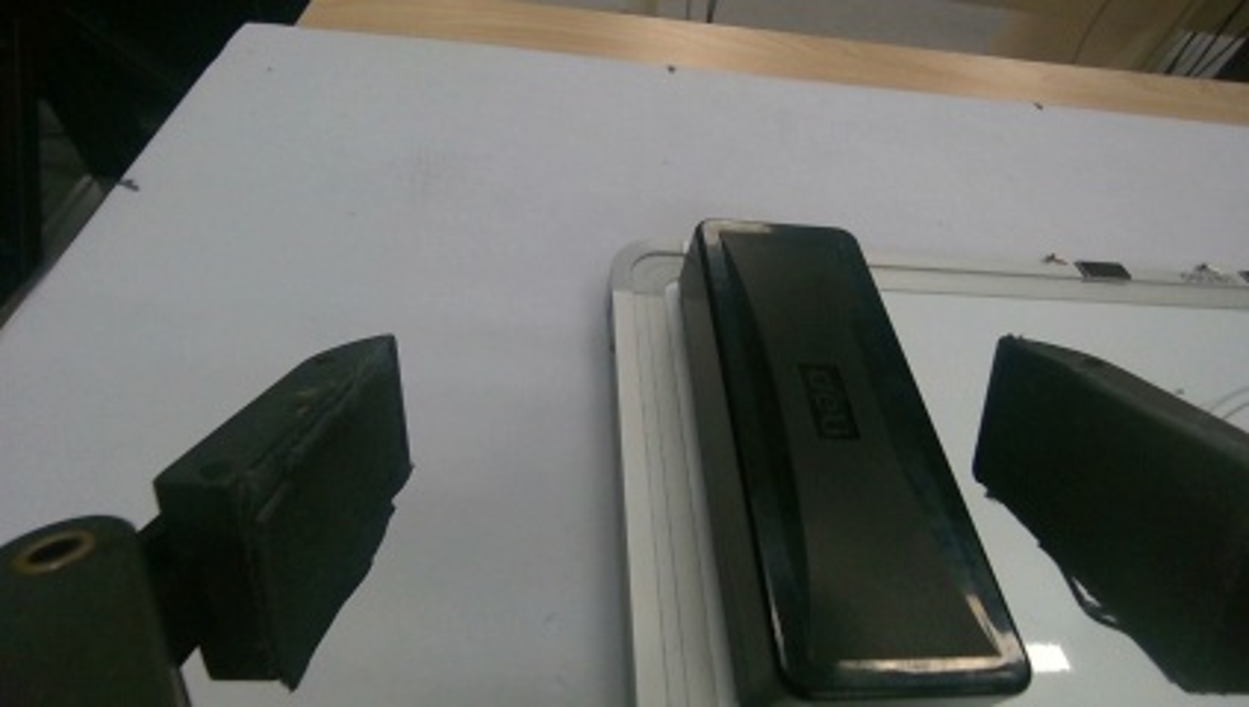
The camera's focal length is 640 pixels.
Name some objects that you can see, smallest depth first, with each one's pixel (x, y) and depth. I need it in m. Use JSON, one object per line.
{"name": "black whiteboard eraser", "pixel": [852, 564], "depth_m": 0.122}
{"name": "small whiteboard", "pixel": [1185, 334], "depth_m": 0.219}

